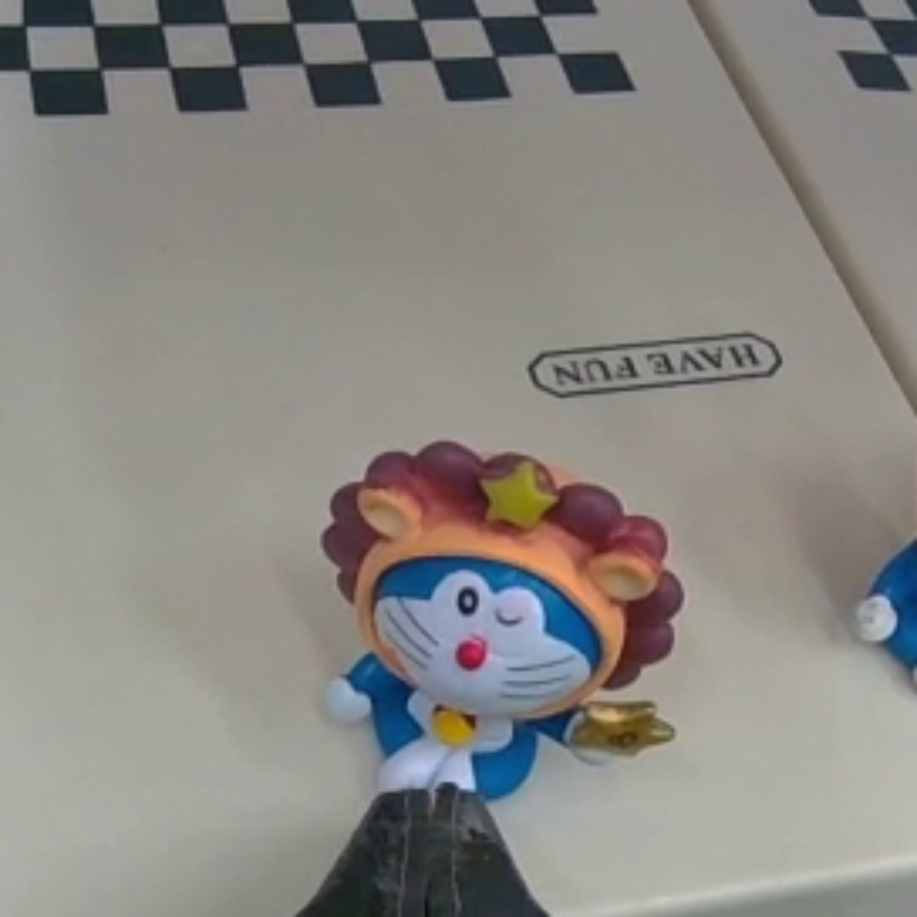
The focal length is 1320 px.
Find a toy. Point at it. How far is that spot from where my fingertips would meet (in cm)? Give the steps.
Where the fingertips would meet: pixel (430, 826), depth: about 14.9 cm
Toy: pixel (507, 588), depth: about 13.1 cm
Ahead = object depth - fingertip depth = 13.1 - 14.9 = -1.8 cm
Right of the fingertips: about 0.8 cm
Down from the fingertips: about -2.6 cm
Distance = sqrt(ahead^2 + right^2 + down^2) = sqrt((-1.8)^2 + 0.8^2 + (-2.6)^2) = 3.3 cm
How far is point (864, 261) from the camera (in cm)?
23.1
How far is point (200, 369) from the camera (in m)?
0.20
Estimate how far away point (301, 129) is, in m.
0.23
